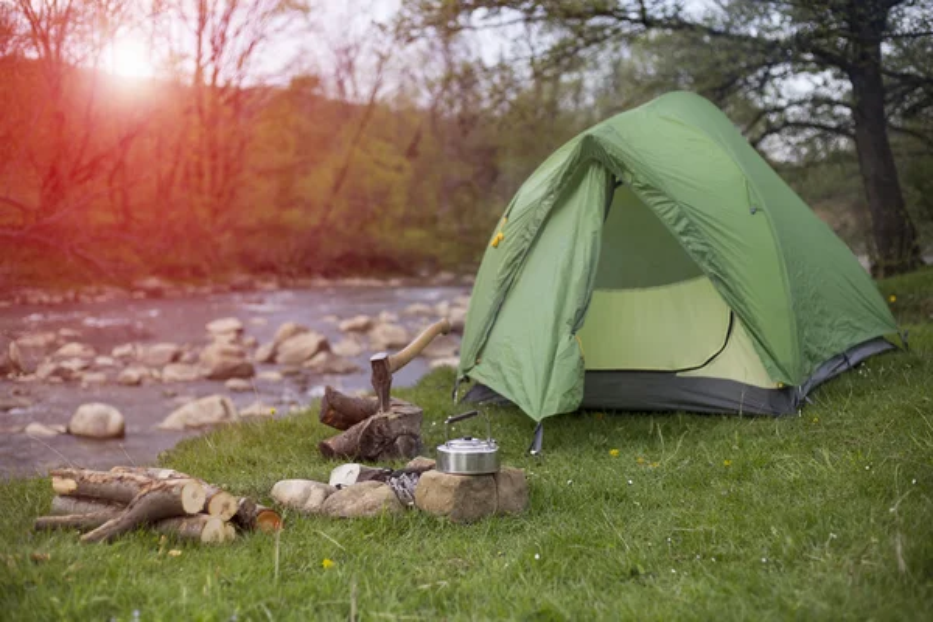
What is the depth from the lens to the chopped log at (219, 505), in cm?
351.2
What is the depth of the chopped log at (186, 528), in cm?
345.1
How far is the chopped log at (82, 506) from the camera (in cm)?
372.6
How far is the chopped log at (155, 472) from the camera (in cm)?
387.5
